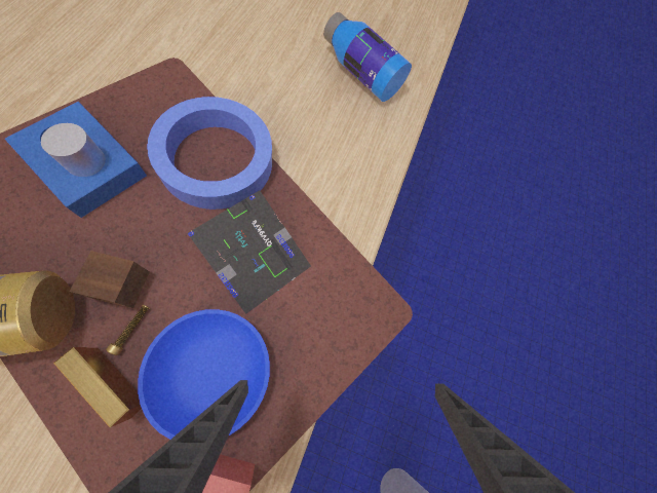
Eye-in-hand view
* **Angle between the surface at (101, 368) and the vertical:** 0°
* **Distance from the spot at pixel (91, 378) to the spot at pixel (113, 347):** 2.9 centimetres
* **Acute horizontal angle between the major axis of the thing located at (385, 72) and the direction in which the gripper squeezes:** 45°
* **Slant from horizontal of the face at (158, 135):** 0°
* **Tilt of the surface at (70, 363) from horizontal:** 0°
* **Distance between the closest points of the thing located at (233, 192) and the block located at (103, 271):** 6.7 centimetres
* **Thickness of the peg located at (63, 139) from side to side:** 2.9 centimetres
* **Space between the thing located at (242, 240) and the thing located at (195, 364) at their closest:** 1.5 centimetres
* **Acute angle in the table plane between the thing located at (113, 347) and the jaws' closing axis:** 64°
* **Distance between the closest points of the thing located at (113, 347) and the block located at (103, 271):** 0.6 centimetres
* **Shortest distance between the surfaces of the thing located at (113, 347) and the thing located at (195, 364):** 2.5 centimetres
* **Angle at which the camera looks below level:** 69°
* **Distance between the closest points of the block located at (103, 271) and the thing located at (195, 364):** 3.5 centimetres
